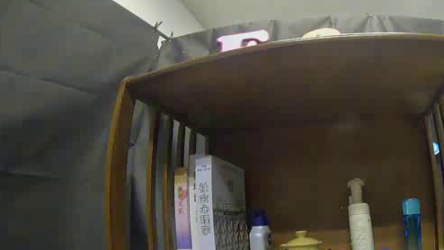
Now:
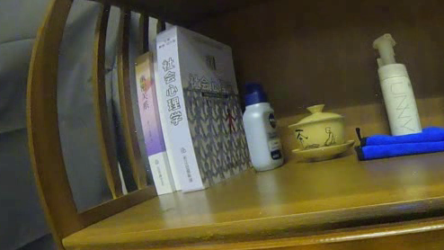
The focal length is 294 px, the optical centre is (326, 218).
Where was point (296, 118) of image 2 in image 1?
[286, 237]
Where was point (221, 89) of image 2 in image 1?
[235, 208]
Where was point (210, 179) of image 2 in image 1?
out of view
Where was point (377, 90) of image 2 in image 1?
[347, 222]
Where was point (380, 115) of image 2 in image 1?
[347, 240]
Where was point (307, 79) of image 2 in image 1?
[298, 202]
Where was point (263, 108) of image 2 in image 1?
[264, 230]
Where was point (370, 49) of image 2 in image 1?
[346, 187]
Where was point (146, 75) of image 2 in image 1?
[182, 186]
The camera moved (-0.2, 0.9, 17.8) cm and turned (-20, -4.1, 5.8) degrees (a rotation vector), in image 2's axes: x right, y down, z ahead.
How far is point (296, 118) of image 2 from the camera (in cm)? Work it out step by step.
In image 1: (286, 237)
Lens distortion: too large to triangulate
Estimated depth ≈ 46.6 cm
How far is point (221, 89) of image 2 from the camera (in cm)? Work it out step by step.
In image 1: (235, 208)
Lens distortion: too large to triangulate
Estimated depth ≈ 37.3 cm
